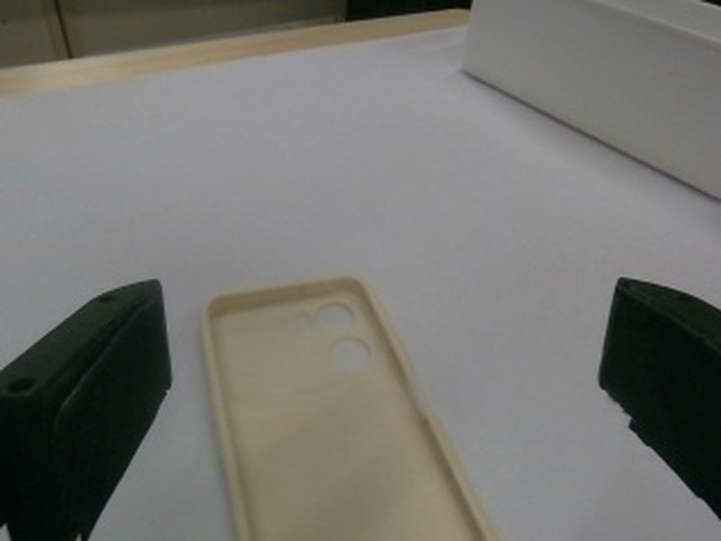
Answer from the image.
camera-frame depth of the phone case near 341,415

19.7 centimetres

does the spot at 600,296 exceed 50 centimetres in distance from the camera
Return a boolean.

false

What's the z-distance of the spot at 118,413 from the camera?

7.4 centimetres

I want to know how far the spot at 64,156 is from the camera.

29.1 centimetres

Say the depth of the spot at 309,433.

18.9 centimetres

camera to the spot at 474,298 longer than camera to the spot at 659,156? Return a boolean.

false

